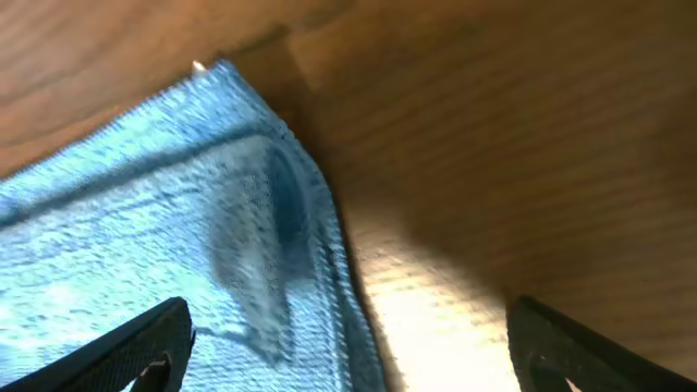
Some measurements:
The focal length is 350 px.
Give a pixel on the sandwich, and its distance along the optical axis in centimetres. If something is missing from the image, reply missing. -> missing
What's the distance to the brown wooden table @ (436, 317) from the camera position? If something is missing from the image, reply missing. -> 10.4cm
